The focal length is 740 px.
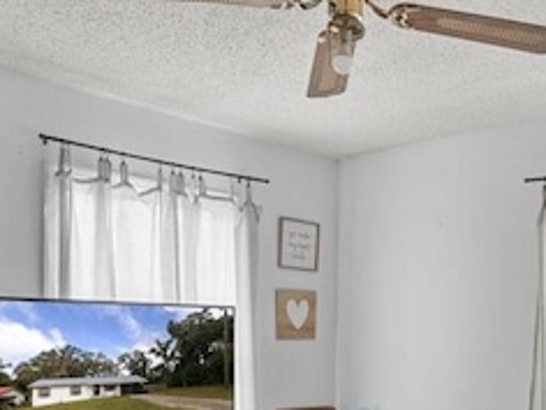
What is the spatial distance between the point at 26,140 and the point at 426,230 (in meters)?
2.11

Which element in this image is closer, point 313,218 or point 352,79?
point 352,79

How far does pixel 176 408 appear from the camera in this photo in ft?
11.8

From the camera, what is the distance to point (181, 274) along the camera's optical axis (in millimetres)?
4081

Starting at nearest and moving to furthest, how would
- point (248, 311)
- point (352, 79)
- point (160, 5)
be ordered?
1. point (160, 5)
2. point (352, 79)
3. point (248, 311)

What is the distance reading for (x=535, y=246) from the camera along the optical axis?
3769 millimetres

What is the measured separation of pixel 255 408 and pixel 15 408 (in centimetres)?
144

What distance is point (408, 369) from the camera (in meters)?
4.33

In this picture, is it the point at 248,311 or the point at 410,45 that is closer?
the point at 410,45

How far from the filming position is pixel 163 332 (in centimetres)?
361

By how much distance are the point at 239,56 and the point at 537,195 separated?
1.69m

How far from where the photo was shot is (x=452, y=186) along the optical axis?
4265 millimetres

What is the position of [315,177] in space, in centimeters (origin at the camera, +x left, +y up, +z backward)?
(-29, 17, -485)

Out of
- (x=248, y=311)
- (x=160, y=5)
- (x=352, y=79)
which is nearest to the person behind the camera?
(x=160, y=5)

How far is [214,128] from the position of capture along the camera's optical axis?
14.3 feet

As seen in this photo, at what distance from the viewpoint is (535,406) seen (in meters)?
3.54

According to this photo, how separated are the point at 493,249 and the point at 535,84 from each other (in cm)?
101

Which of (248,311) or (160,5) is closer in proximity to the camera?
(160,5)

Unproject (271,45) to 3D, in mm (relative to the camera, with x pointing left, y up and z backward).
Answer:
(-20, 620, -3137)

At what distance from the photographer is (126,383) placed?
345 cm

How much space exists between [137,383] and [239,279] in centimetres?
99

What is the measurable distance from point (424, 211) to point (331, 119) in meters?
0.81

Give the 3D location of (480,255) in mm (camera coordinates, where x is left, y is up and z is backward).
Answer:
(-1161, -275, -4040)
